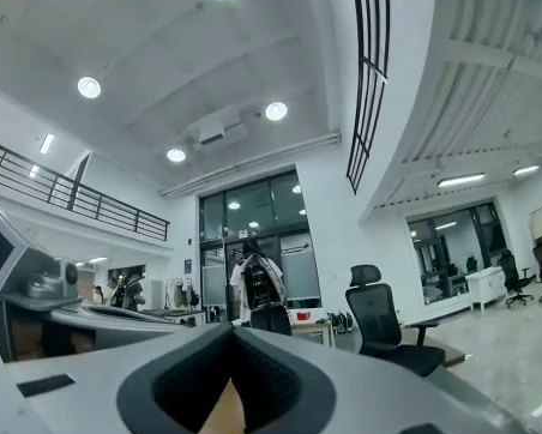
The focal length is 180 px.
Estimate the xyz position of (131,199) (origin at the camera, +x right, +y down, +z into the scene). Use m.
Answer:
(-3.921, -0.587, 4.217)

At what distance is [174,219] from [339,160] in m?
5.306

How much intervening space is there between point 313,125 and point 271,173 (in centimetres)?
172.5

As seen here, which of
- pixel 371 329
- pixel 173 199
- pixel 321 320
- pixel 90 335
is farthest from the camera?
pixel 173 199

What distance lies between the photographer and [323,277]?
3882 mm

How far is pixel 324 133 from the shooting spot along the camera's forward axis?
4.745 m

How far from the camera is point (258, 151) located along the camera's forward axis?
511.3cm

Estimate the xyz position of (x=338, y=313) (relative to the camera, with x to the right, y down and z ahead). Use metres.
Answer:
(1.482, 1.976, 3.452)

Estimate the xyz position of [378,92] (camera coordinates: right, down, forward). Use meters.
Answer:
(1.376, -1.548, 1.950)

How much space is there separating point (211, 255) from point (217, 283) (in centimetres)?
86.5

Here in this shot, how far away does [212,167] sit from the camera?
209.94 inches

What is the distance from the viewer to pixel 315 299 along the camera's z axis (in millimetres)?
3953

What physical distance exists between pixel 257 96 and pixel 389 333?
4.781 m

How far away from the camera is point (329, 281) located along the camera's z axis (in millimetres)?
3828

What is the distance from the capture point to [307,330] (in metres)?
1.319

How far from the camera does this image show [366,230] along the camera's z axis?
3.978m

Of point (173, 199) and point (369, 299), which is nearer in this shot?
point (369, 299)

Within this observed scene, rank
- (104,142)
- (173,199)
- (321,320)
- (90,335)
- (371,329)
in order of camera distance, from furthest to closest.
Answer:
(173,199) → (104,142) → (321,320) → (371,329) → (90,335)

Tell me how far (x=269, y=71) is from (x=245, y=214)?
3624 mm

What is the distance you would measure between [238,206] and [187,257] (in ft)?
7.120

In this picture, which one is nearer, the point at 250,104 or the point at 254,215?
the point at 250,104

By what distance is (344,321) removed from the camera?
309.7 centimetres
